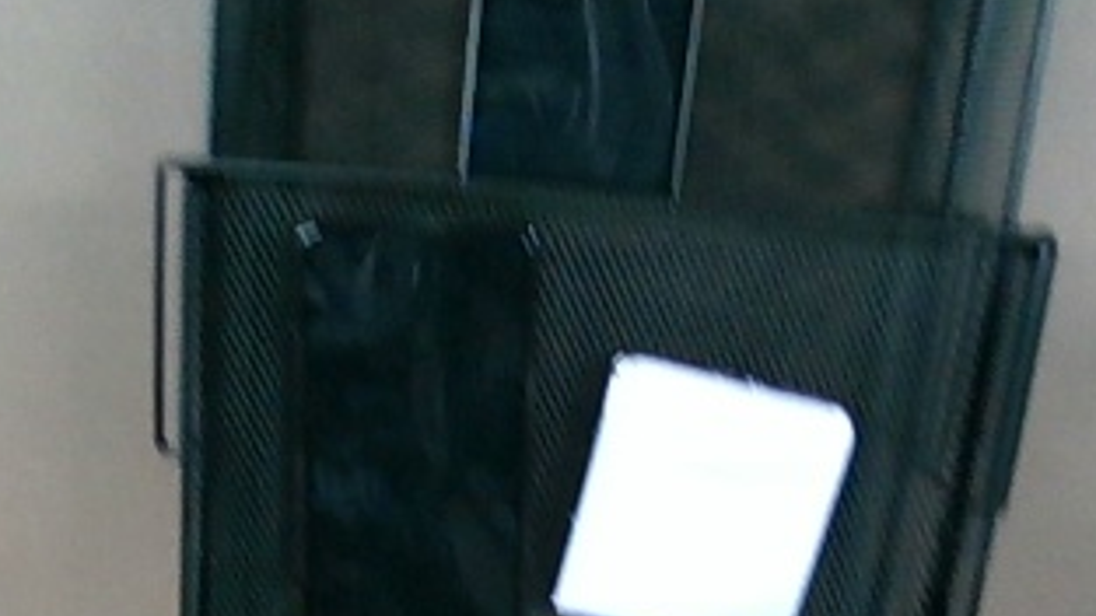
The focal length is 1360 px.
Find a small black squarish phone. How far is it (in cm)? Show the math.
Location: (586, 26)
Edge pixels: (467, 52), (690, 72)
Apparent size = sqrt((690 - 467)^2 + (72 - 52)^2) = 224 px
Actual size: about 7.2 cm
Distance from the camera = focal length * actual size / apparent size = 1360 * 7.2 / 224 = 43.7 cm
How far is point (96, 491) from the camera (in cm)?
56.3
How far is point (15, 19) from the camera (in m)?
0.51
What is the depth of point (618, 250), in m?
0.41
